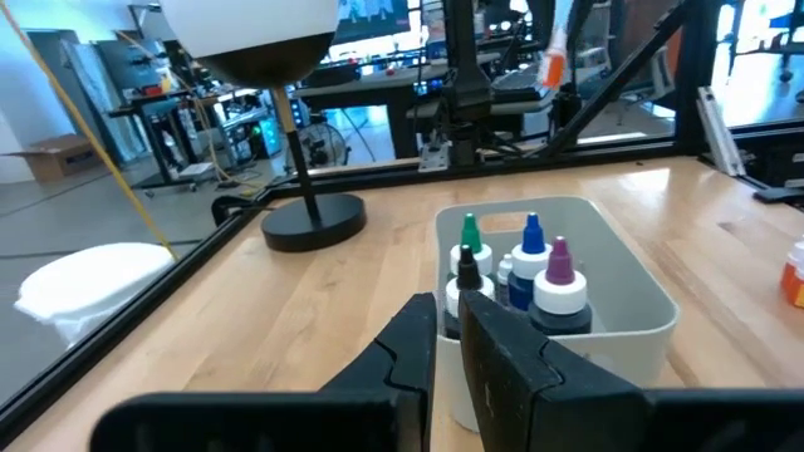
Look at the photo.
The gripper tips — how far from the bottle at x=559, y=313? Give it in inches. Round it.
6
